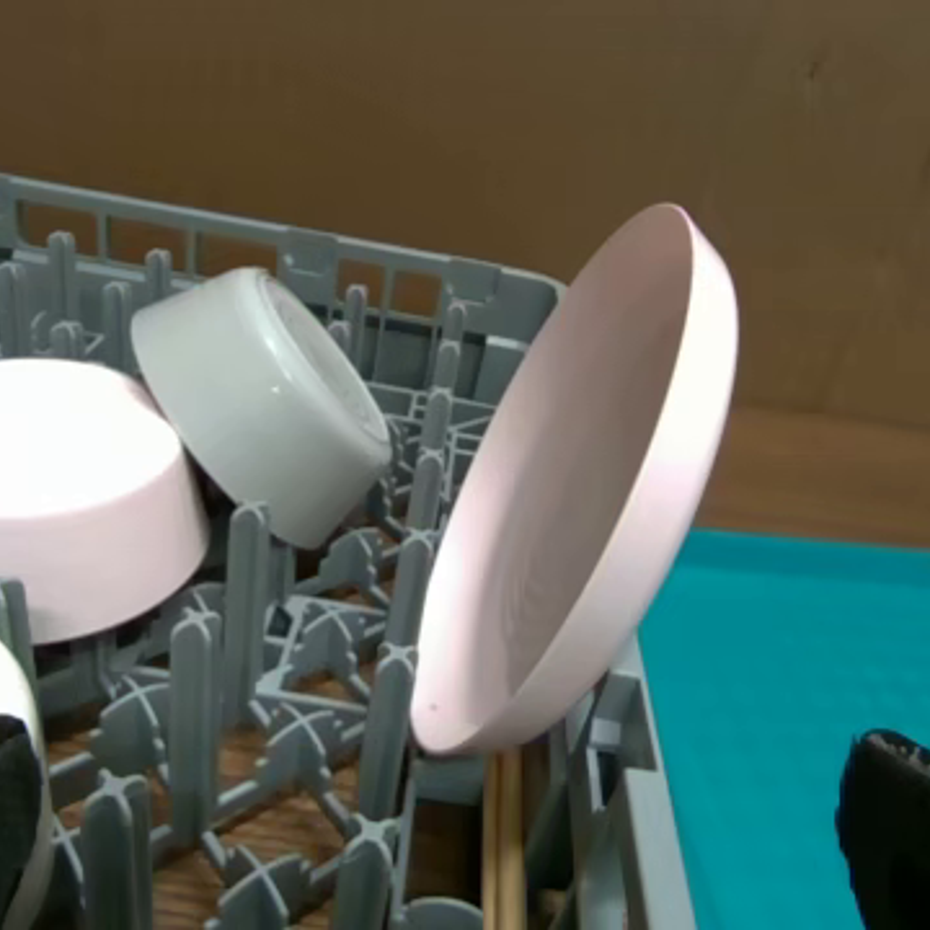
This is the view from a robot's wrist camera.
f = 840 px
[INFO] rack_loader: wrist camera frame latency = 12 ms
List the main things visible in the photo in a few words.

Grey dish rack, pale dishes, wooden sticks, teal surface, black gripper tips

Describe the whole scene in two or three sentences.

A grey plastic dish rack holds pale pink and off-white dishes, including a shallow one standing on its edge at the right side of the rack. A flat teal surface lies to the right, and a plain brown surface fills the background. Dark gripper tips show at the left and right edges of the view.

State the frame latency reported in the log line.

The reported frame latency is 12 ms.

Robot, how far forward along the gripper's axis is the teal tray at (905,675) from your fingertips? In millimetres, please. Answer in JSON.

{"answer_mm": 234}

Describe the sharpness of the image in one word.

Soft

